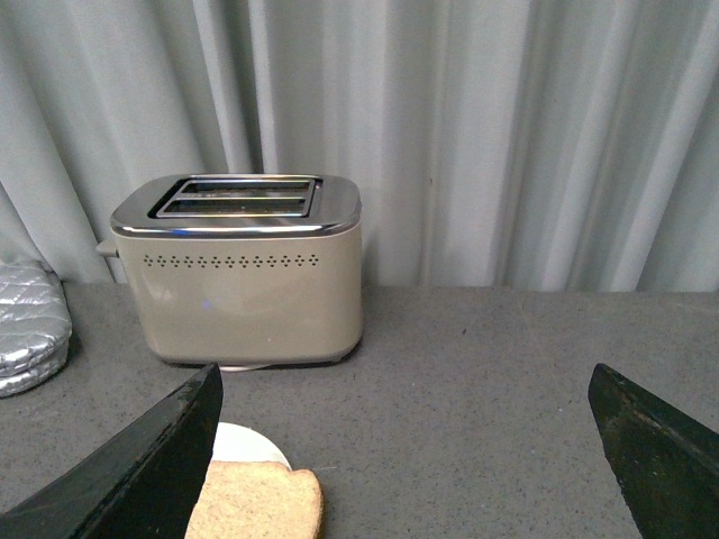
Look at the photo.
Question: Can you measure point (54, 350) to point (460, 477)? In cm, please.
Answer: around 45.0 centimeters

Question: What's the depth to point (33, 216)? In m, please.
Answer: around 0.611 meters

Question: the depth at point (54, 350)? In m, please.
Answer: around 0.494 meters

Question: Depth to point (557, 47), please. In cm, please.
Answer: around 53.7 centimeters

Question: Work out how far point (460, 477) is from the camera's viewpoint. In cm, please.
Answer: around 39.1 centimeters

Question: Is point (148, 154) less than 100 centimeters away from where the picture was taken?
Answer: yes

